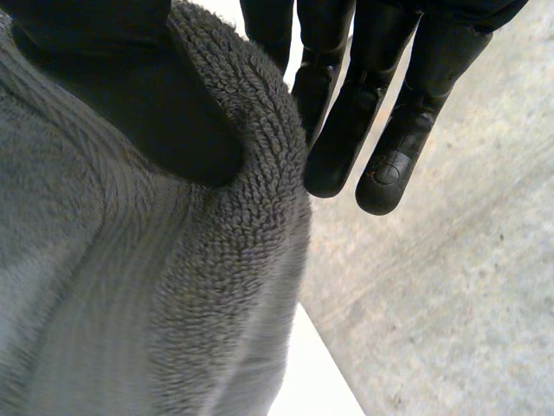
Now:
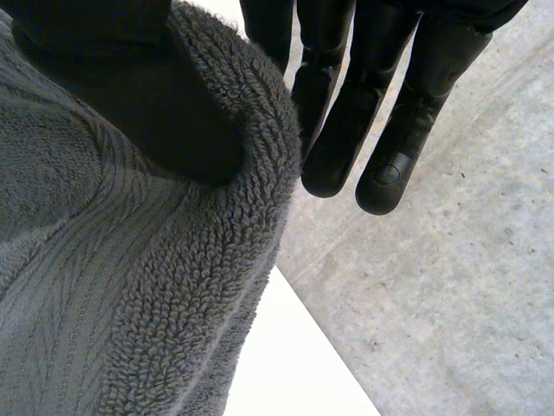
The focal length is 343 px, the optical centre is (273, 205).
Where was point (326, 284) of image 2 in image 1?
[352, 332]
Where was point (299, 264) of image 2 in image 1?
[326, 308]
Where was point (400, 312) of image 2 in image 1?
[427, 371]
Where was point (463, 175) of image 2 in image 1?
[502, 237]
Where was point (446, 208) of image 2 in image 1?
[482, 268]
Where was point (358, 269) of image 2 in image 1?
[386, 321]
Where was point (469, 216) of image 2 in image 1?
[507, 279]
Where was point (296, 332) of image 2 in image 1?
[319, 380]
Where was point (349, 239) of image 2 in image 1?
[378, 289]
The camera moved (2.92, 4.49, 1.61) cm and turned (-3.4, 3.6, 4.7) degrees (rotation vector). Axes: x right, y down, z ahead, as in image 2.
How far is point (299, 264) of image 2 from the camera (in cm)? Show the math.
Match in image 1: (326, 308)
Lens distortion: small
With the camera's turn undone = (326, 308) rotated by (3.4, -3.6, -4.7) degrees = (311, 282)
Shift in y = 282 - 264 = 18 px
Pixels from centre = 282 - 205 = 77 px
Depth = (focal length * move down - pixels from centre * move ahead) / shift = (343 * 4.49 - 77 * 1.61) / 18 = (1540.07 - 123.97) / 18 = 1416.1 / 18 = 78.7 cm
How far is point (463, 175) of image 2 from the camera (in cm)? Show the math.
Match in image 1: (502, 237)
Lens distortion: small
With the camera's turn undone = (502, 237) rotated by (3.4, -3.6, -4.7) degrees = (473, 199)
Shift in y = 199 - 175 = 24 px
Pixels from centre = 199 - 205 = -6 px
Depth = (focal length * move down - pixels from centre * move ahead) / shift = (343 * 4.49 - (-6) * 1.61) / 24 = (1540.07 - (-9.66)) / 24 = 1549.73 / 24 = 64.6 cm
